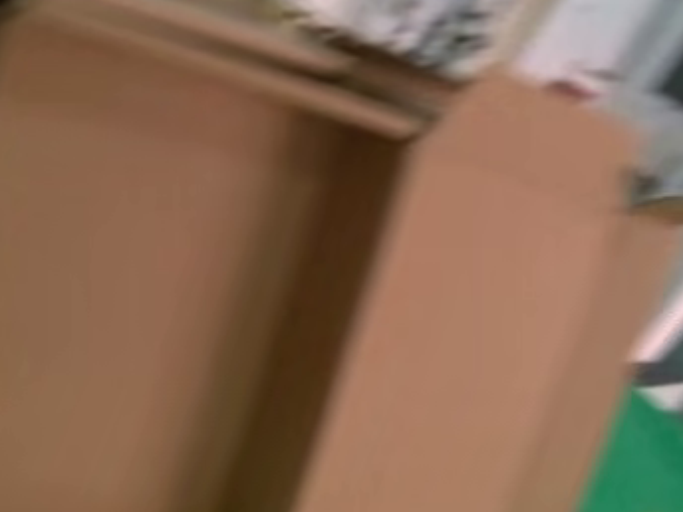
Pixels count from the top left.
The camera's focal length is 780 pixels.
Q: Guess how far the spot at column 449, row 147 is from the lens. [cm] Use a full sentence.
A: The distance between the lens and the spot at column 449, row 147 is 35.9cm.
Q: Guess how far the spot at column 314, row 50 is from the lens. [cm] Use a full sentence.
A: The distance between the lens and the spot at column 314, row 50 is 35.6cm.
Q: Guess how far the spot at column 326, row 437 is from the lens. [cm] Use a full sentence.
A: The distance between the lens and the spot at column 326, row 437 is 36.6cm.
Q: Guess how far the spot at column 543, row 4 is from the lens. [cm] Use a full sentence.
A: The distance between the lens and the spot at column 543, row 4 is 671.4cm.
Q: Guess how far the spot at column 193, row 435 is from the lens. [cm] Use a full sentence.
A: The distance between the lens and the spot at column 193, row 435 is 36.6cm.
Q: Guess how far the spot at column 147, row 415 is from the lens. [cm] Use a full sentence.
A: The distance between the lens and the spot at column 147, row 415 is 34.6cm.
